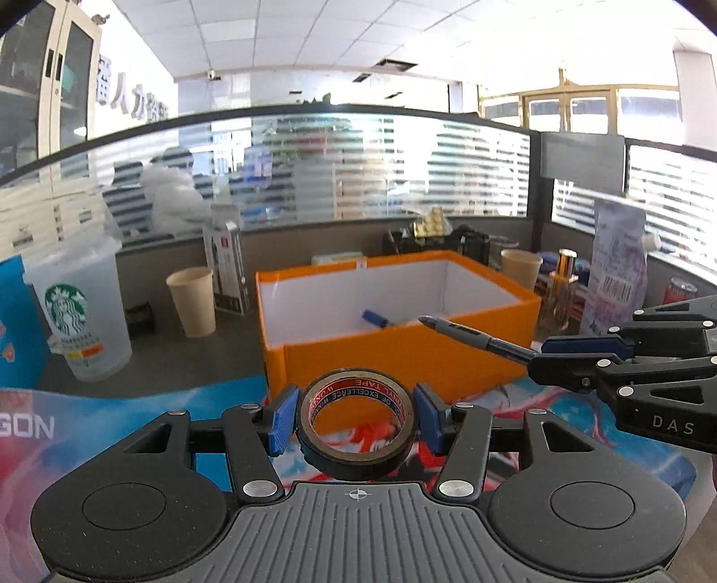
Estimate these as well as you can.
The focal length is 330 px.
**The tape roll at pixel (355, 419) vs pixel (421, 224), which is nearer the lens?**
tape roll at pixel (355, 419)

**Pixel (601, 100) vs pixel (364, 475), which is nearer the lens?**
pixel (364, 475)

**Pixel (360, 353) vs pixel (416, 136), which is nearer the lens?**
pixel (360, 353)

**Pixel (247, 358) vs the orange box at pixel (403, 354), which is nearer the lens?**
orange box at pixel (403, 354)

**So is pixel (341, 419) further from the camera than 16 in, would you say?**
Nope.

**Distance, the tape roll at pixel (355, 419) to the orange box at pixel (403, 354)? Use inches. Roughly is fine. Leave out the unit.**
3

